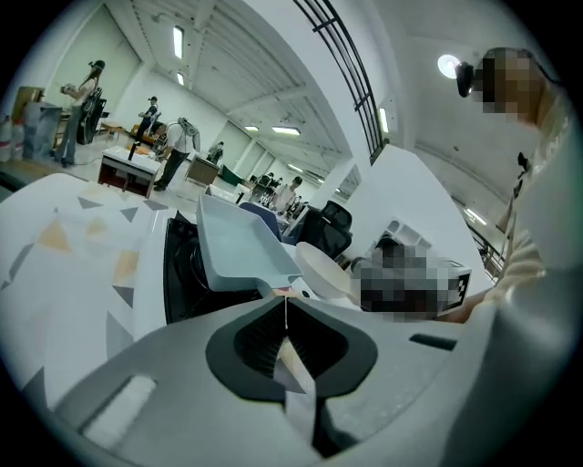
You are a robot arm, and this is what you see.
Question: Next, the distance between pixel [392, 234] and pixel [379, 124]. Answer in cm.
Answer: Roughly 263.3 cm in a straight line.

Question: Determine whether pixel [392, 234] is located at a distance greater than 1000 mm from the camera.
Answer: Yes.

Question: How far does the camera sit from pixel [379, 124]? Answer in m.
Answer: Approximately 2.453 m.

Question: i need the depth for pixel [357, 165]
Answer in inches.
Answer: Around 104.8 in.

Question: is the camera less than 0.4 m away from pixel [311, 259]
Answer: No.

